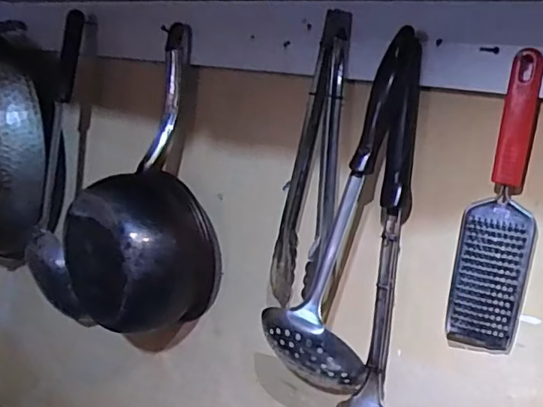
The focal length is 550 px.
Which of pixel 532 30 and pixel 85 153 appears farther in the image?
pixel 85 153

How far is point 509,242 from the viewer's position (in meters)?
0.412

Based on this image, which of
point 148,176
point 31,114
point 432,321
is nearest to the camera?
point 432,321

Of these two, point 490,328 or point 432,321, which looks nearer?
point 490,328

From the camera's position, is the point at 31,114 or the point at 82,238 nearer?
the point at 82,238

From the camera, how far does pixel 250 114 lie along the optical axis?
0.623 metres

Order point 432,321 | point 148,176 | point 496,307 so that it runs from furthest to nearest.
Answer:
point 148,176
point 432,321
point 496,307

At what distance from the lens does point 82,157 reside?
0.833 metres

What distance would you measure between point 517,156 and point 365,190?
0.143 meters

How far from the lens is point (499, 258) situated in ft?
1.366

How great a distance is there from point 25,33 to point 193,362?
566 mm

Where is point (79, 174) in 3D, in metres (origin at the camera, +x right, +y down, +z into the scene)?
(-0.282, -0.042, 0.845)

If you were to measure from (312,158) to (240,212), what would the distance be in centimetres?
13.7

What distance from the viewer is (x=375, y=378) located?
466 millimetres

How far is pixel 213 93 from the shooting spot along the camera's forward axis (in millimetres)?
644

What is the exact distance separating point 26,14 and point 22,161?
0.855ft

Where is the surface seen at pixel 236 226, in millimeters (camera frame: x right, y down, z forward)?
(-39, 27, 638)

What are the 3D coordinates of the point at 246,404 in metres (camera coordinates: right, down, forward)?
(-0.027, 0.225, 0.613)

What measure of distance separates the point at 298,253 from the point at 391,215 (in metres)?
0.127

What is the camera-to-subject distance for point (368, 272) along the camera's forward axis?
0.517m

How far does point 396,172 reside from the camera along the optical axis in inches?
18.33

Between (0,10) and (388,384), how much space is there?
0.799m

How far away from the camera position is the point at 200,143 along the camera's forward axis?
0.663 metres
